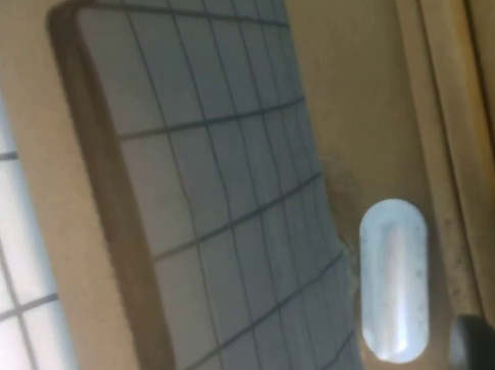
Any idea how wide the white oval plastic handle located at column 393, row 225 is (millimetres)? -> Approximately 16 millimetres.
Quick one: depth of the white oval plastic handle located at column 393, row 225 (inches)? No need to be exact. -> Approximately 6 inches.
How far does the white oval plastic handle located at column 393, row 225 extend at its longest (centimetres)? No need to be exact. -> Approximately 4 centimetres.
